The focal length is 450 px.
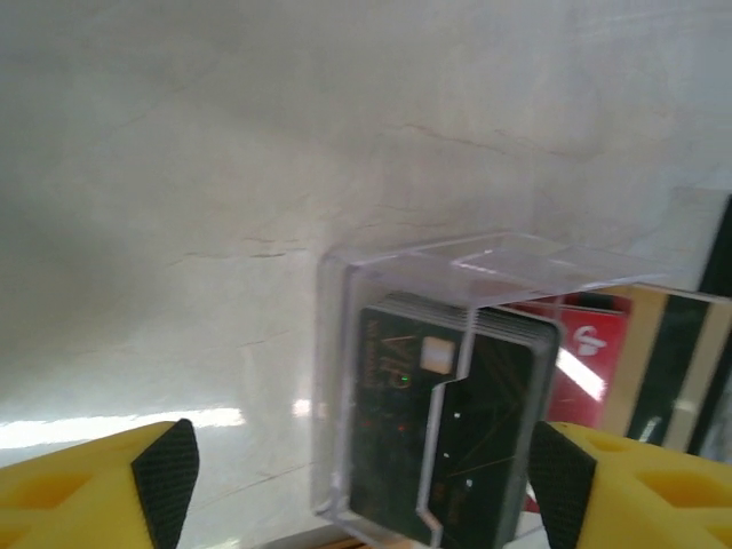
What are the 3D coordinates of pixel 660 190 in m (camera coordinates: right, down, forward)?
(0.193, -0.055, 0.285)

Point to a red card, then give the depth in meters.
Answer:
[589, 356], 0.149 meters

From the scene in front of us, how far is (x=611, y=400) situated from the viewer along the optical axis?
166 mm

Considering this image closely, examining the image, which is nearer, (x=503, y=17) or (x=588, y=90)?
(x=503, y=17)

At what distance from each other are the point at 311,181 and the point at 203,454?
0.09 m

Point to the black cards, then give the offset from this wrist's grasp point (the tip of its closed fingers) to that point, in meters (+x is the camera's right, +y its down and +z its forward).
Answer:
(458, 435), offset (0.029, 0.014, 0.044)

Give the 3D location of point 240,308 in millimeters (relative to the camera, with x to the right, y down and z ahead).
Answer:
(-34, 9, 128)

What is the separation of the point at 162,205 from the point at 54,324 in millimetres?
36

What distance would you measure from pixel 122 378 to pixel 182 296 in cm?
2.5

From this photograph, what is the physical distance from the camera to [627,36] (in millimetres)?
208

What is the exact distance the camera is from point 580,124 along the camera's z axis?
0.674 ft

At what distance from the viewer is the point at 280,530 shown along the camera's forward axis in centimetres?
16.5

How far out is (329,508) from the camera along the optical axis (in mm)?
179

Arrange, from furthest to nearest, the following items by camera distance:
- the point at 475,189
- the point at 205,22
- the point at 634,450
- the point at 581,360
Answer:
1. the point at 475,189
2. the point at 581,360
3. the point at 205,22
4. the point at 634,450

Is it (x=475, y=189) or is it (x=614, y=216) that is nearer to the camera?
(x=475, y=189)

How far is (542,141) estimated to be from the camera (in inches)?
7.56

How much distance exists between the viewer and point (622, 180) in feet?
0.81

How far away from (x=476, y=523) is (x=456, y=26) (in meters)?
0.16

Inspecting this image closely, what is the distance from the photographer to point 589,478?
0.07m
